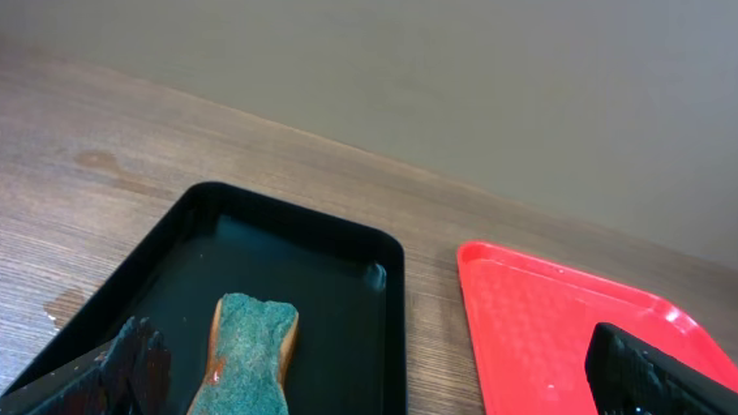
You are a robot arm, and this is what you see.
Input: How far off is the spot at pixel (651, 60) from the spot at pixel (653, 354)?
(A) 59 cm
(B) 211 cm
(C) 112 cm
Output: (A)
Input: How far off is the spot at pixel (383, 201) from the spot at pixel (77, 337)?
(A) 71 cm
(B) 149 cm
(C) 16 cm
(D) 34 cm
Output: (D)
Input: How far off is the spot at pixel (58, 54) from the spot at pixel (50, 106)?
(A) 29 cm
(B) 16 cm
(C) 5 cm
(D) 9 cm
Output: (B)
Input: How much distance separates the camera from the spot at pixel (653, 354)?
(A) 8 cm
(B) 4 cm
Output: (A)
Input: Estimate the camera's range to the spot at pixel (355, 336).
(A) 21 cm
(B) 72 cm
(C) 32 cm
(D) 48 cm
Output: (C)
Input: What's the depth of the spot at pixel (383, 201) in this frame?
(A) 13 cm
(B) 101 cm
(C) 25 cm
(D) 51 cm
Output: (D)
